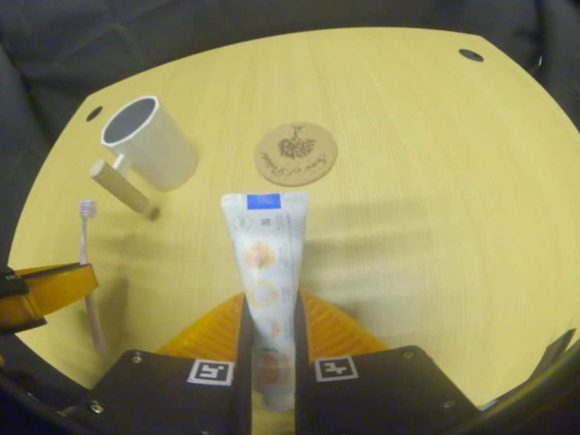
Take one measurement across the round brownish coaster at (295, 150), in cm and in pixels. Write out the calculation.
Real span: about 9.3 cm
Edges: (255, 162), (336, 146)
Span in pixels = sqrt((336 - 255)^2 + (162 - 146)^2) = 83 px
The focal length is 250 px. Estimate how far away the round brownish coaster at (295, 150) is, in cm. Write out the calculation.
Depth = focal length * real span / span in pixels = 250 * 9.3 / 83 = 28.0 cm
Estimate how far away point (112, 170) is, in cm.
18.8
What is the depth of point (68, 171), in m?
0.394
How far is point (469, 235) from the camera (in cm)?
17.5
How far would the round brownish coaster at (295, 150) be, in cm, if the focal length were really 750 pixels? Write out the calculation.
Depth = focal length * real span / span in pixels = 750 * 9.3 / 83 = 84.0 cm
